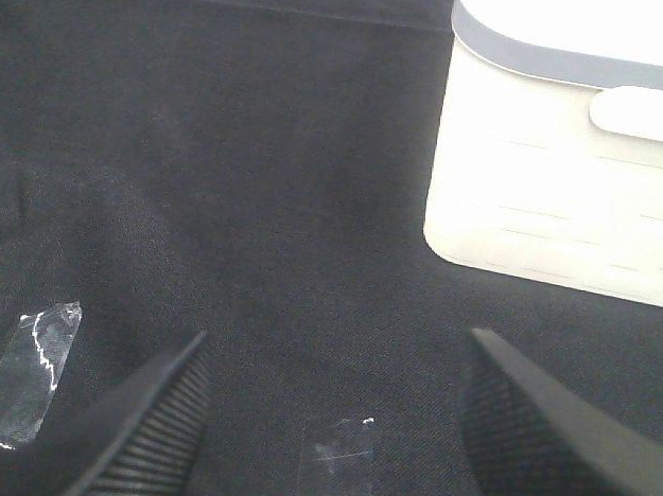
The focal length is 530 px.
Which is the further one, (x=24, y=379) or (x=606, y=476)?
(x=24, y=379)

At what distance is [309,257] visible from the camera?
0.433 meters

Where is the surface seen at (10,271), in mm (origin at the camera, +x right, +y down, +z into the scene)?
(-246, 18, 412)

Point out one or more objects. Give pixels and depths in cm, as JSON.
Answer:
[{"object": "white bin", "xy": [546, 206], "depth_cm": 35.6}]

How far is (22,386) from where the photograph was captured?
359mm

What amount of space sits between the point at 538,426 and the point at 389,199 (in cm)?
39.7

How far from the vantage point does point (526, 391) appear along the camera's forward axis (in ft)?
0.294

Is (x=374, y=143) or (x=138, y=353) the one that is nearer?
(x=138, y=353)

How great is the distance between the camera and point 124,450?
0.075 metres

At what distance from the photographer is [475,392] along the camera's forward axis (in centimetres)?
11.1

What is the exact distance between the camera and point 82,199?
1.503 ft

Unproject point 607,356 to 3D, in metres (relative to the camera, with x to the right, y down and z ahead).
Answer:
(0.199, 0.078, 0.389)

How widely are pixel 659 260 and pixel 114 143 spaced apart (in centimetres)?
46.4

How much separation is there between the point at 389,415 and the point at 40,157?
383mm

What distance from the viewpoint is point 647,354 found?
0.391 meters

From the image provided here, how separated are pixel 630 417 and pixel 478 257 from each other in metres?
0.148

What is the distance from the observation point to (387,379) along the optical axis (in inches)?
14.63

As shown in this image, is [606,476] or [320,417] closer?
[606,476]
